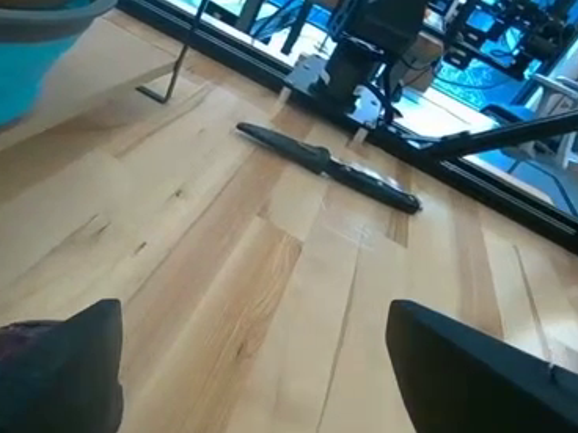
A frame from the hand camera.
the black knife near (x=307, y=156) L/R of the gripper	right
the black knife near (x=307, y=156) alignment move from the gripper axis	7.6 centimetres right, 4.4 centimetres down
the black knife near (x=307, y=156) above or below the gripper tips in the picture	above
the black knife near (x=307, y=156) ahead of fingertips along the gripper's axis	40.8 centimetres
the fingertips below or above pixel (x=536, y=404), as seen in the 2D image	above
